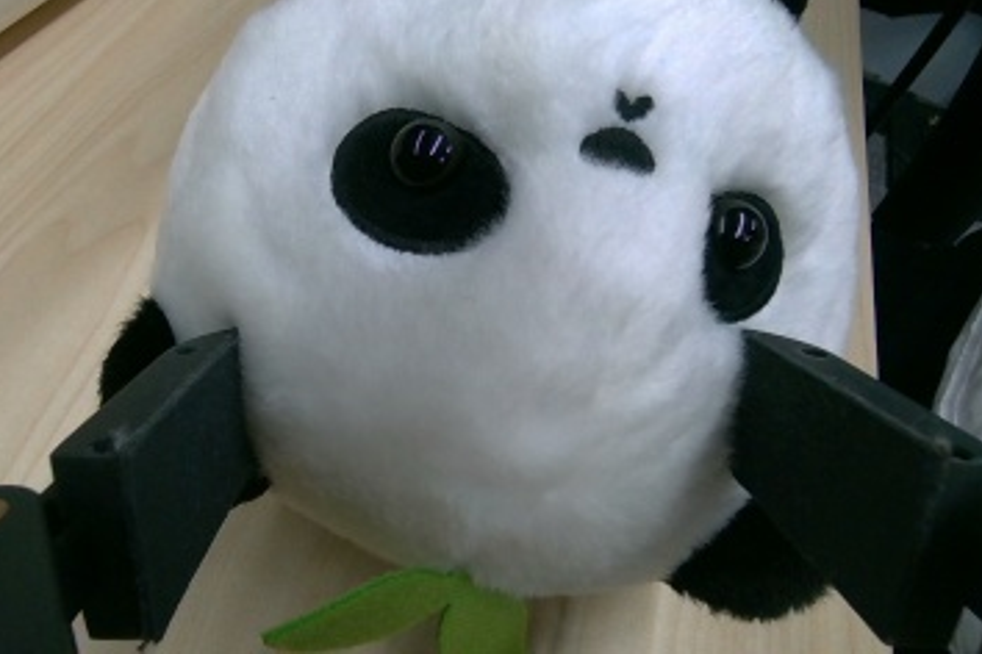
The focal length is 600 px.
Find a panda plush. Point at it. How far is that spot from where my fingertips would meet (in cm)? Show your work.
Where the fingertips would meet: pixel (486, 361), depth ≈ 11.4 cm
Panda plush: pixel (514, 181), depth ≈ 8.1 cm
Forward = object depth - fingertip depth = 8.1 - 11.4 = -3.3 cm
Right of the fingertips ≈ 0.1 cm
Down from the fingertips ≈ -2.6 cm
Distance = sqrt(forward^2 + right^2 + down^2) = sqrt((-3.3)^2 + 0.1^2 + (-2.6)^2) = 4.2 cm
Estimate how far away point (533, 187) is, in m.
0.085
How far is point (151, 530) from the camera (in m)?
0.064
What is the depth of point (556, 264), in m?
0.087
